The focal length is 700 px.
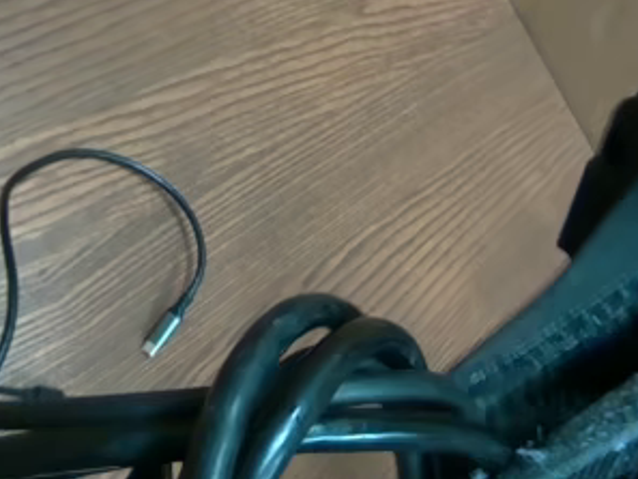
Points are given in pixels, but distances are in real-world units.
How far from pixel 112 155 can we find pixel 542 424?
13.90 inches

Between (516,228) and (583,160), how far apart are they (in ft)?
0.594

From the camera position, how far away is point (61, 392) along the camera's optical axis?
1.180ft

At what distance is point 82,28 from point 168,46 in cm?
6.4

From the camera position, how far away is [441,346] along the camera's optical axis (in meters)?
0.572

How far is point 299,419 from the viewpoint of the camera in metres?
0.076

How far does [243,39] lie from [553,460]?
1.544ft

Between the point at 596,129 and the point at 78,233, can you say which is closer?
the point at 78,233

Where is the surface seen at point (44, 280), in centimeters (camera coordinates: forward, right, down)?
(37.1, -15.3, 2.3)

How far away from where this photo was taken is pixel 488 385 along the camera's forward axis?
0.118m

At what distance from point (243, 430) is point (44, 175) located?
357 mm

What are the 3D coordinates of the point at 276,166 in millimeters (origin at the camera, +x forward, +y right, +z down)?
(513, -33, -53)

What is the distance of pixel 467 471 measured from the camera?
0.107m

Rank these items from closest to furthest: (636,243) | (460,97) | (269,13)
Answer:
(636,243) < (269,13) < (460,97)

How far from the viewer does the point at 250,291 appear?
464mm

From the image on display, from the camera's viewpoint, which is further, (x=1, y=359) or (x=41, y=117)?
(x=41, y=117)

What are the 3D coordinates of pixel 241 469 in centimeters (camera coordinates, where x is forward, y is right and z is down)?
(6.8, -0.8, 2.3)

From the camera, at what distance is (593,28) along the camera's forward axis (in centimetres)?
79.1

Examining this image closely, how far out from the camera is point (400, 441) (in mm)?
96

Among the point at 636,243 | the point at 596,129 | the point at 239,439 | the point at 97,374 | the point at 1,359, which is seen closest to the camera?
the point at 239,439

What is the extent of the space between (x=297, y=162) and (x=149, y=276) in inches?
6.36

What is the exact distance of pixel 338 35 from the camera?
604 mm

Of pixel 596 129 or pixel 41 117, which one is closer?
pixel 41 117
